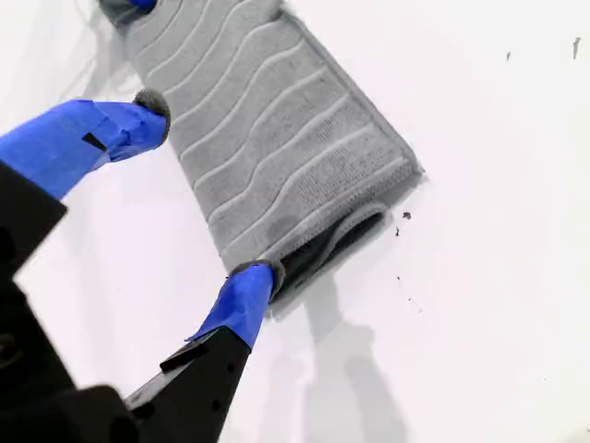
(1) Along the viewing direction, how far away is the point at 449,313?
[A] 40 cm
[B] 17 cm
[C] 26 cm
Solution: [B] 17 cm
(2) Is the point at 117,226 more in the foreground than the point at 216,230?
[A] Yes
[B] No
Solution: [B] No
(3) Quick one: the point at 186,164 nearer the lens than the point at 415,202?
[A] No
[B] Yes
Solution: [A] No
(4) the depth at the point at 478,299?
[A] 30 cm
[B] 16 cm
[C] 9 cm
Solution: [B] 16 cm
